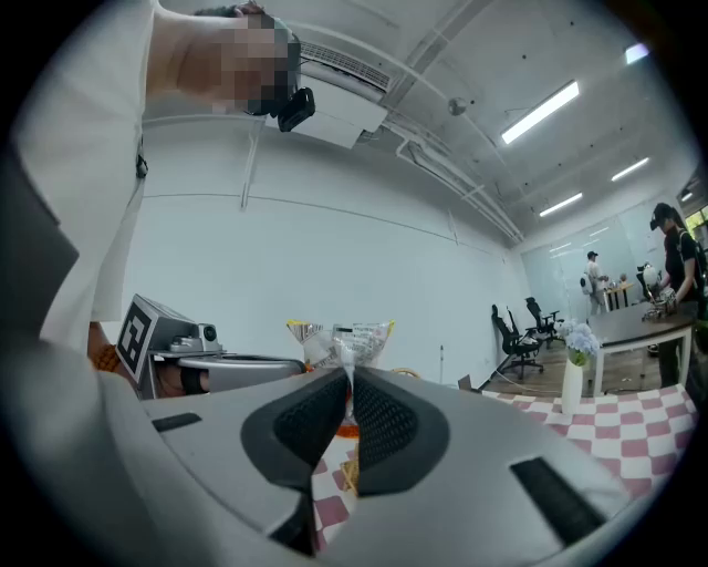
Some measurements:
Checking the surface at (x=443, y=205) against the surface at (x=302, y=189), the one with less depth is the surface at (x=302, y=189).
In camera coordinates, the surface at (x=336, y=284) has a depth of 1.15 meters.
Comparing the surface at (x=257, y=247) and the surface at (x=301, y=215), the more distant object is the surface at (x=301, y=215).
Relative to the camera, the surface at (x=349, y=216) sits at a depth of 1.36 meters.
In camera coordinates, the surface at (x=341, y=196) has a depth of 1.38 meters.
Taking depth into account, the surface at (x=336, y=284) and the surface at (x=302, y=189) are 0.83 meters apart.
